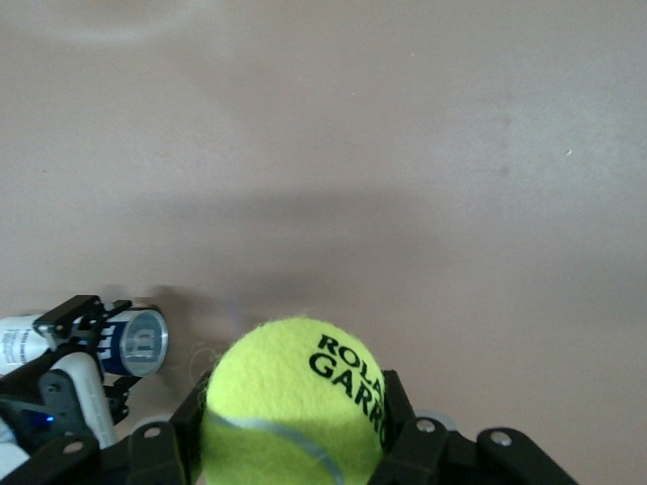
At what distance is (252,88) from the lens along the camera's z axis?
16.15 inches

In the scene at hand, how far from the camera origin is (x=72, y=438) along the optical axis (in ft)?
0.35

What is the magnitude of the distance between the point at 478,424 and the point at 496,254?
185 millimetres

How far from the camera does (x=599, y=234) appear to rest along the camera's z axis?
362 millimetres

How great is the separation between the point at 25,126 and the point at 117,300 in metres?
0.25

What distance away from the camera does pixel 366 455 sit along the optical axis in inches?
4.30

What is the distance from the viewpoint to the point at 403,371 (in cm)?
42.2

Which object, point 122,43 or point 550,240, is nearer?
point 550,240

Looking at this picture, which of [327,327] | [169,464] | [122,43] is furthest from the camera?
[122,43]

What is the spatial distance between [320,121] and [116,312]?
29.5cm

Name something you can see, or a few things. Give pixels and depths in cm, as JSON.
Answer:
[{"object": "fuzzy yellow-green tennis ball", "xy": [293, 404], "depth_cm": 10.7}]

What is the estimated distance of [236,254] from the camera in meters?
0.44

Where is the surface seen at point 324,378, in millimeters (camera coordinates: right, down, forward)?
(-1, 39, 113)

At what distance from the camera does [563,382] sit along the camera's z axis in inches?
15.32

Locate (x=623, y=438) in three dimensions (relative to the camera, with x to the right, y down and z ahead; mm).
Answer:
(295, 193, 385)

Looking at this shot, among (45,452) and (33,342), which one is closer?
(45,452)

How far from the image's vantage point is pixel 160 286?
0.47 meters

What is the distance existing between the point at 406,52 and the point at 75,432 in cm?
42.9
